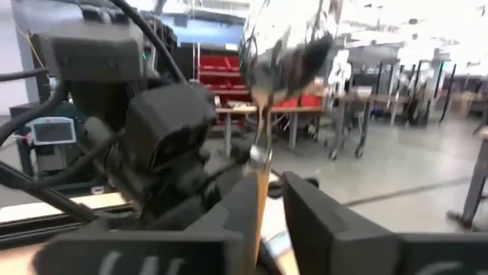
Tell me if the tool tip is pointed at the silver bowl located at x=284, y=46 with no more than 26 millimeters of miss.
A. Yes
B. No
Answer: B
